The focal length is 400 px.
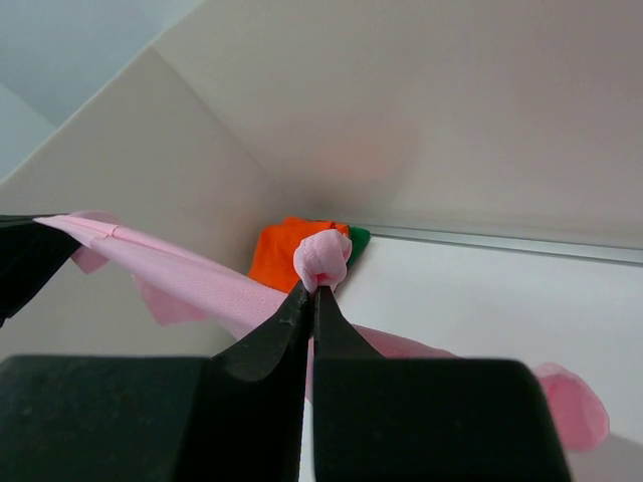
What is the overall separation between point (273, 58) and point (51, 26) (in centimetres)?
74.4

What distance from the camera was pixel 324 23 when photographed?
1.688ft

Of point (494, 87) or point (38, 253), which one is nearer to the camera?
point (38, 253)

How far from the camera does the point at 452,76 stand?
0.48 metres

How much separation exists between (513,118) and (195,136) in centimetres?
64.1

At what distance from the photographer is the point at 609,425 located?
17.39 inches

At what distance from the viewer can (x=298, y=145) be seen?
0.80 m

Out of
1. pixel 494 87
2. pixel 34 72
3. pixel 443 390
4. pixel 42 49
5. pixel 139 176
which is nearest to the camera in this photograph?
pixel 443 390

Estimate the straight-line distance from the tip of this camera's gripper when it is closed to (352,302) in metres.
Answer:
0.66

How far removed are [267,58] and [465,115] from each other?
1.060 feet

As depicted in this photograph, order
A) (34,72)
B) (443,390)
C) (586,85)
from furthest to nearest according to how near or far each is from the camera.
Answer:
(34,72) > (586,85) > (443,390)

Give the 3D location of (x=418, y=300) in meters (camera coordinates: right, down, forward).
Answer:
(0.158, 0.112, 0.707)

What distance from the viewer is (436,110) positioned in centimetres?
54.3

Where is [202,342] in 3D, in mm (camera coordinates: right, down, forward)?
(-296, 242, 908)

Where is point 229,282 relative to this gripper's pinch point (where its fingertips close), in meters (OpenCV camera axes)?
(-0.040, 0.001, 0.030)

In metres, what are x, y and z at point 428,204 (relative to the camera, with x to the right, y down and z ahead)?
(0.184, -0.064, 0.741)

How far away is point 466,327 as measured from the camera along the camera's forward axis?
62.1 cm

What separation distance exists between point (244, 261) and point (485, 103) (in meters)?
0.66

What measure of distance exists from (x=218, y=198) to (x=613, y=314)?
76.6 cm

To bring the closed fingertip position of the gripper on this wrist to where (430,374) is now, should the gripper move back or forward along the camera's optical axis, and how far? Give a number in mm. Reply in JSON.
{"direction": "back", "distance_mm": 116}

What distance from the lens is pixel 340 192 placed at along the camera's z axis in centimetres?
87.4

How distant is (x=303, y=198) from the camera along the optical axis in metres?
0.99

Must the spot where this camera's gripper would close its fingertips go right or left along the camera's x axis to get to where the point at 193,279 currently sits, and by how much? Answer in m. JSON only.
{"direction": "left", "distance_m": 0.060}

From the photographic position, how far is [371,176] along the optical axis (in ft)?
2.50

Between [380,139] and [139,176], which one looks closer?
[380,139]

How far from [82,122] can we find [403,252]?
651 millimetres

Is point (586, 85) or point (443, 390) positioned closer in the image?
point (443, 390)
